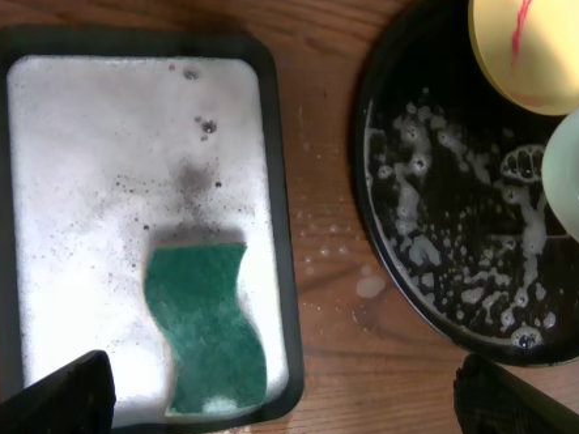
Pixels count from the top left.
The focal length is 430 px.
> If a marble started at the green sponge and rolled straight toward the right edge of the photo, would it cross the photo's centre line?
yes
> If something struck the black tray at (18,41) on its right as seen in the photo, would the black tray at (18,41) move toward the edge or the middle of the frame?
the edge
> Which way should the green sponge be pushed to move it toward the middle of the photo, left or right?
right
